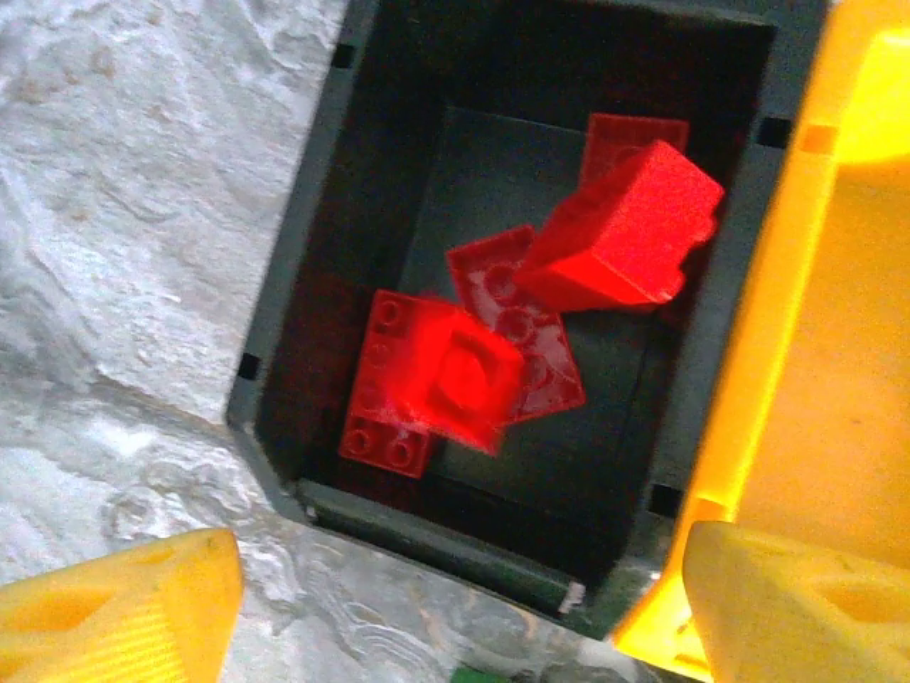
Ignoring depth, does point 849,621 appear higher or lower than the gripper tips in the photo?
lower
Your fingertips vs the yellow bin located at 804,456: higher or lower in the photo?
lower
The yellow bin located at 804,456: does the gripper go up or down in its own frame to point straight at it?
down
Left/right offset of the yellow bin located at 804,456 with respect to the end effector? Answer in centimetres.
11.8 to the right
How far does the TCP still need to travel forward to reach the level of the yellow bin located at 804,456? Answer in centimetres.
8.4
